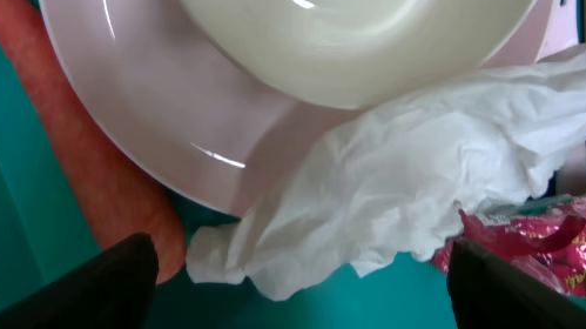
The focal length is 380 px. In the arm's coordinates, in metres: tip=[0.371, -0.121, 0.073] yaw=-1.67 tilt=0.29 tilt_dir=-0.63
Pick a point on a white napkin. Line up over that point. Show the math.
White napkin: at (463, 146)
Spot straight below the gripper: (291, 221)
Error right in the picture: about 0.050 m
Error up in the picture: about 0.023 m
Picture right, in the arm's axes = (cos(yaw), sin(yaw)) = (cos(-1.67), sin(-1.67)) = (-0.099, -0.995)
Picture up, in the arm's axes = (-sin(yaw), cos(yaw)) = (0.995, -0.099)
Move = error right * picture right + error up * picture up = 0.050 * (-0.099, -0.995) + 0.023 * (0.995, -0.099) = (0.018, -0.052) m
New position = tip + move = (0.371, -0.121) + (0.018, -0.052) = (0.389, -0.173) m
Length of the move = sqrt(0.018^2 + (-0.052)^2) = 0.055 m
Lined up before moving (within 0.02 m)? 0.055 >= 0.02, so no
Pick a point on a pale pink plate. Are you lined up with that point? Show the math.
Pale pink plate: at (215, 133)
Spot straight below the gripper: (291, 221)
Error right in the picture: about -0.025 m
Error up in the picture: about 0.016 m
Picture right, in the arm's axes = (cos(yaw), sin(yaw)) = (cos(-1.67), sin(-1.67)) = (-0.099, -0.995)
Picture up, in the arm's axes = (-sin(yaw), cos(yaw)) = (0.995, -0.099)
Move = error right * picture right + error up * picture up = -0.025 * (-0.099, -0.995) + 0.016 * (0.995, -0.099) = (0.018, 0.023) m
New position = tip + move = (0.371, -0.121) + (0.018, 0.023) = (0.389, -0.098) m
Length of the move = sqrt(0.018^2 + 0.023^2) = 0.029 m
Lined up (within 0.02 m)? 0.029 >= 0.02, so no
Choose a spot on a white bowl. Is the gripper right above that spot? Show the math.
White bowl: at (358, 0)
Spot straight below the gripper: (291, 221)
Error right in the picture: about 0.033 m
Error up in the picture: about 0.069 m
Picture right, in the arm's axes = (cos(yaw), sin(yaw)) = (cos(-1.67), sin(-1.67)) = (-0.099, -0.995)
Picture up, in the arm's axes = (-sin(yaw), cos(yaw)) = (0.995, -0.099)
Move = error right * picture right + error up * picture up = 0.033 * (-0.099, -0.995) + 0.069 * (0.995, -0.099) = (0.065, -0.040) m
New position = tip + move = (0.371, -0.121) + (0.065, -0.040) = (0.436, -0.161) m
Length of the move = sqrt(0.065^2 + (-0.040)^2) = 0.076 m
Lined up (within 0.02 m)? 0.076 >= 0.02, so no
